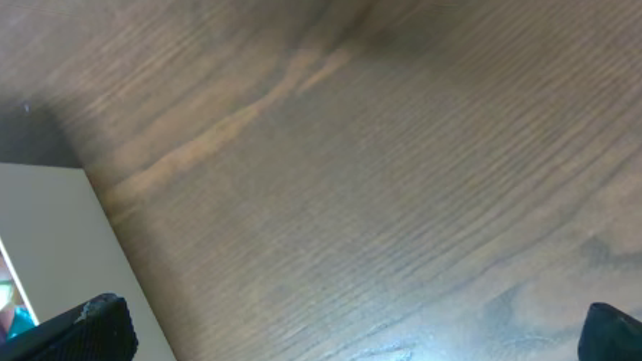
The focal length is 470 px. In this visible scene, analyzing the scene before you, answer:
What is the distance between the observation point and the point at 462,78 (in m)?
0.295

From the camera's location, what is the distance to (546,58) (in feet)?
0.930

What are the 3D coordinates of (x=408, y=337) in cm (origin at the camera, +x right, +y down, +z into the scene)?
(5.6, 10.0, 29.8)

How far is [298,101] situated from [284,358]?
0.567 ft

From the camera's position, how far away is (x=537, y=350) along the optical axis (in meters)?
0.280

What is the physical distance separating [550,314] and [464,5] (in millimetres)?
203

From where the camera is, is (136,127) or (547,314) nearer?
(547,314)

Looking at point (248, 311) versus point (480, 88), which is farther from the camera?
point (248, 311)

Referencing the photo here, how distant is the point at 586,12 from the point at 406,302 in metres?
0.216

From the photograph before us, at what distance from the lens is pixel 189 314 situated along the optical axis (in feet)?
1.088

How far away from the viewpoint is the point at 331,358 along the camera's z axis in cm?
30.8

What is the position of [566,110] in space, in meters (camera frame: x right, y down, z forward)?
(0.153, -0.044, 0.280)

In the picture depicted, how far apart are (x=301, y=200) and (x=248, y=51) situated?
112 mm

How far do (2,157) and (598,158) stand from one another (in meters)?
0.425

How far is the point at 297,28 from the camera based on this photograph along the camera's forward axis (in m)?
0.321

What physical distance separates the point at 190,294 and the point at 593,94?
0.970ft

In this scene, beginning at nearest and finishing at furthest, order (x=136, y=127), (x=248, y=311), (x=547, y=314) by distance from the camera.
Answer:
(x=547, y=314)
(x=248, y=311)
(x=136, y=127)

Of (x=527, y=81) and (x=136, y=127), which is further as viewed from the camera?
(x=136, y=127)

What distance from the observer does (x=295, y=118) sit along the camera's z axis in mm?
319

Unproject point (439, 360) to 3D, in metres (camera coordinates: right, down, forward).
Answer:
(0.075, 0.113, 0.293)

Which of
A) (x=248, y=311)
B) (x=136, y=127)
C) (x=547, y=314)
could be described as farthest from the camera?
(x=136, y=127)

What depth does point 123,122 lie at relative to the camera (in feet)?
1.144

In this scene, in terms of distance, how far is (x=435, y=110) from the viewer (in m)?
0.298
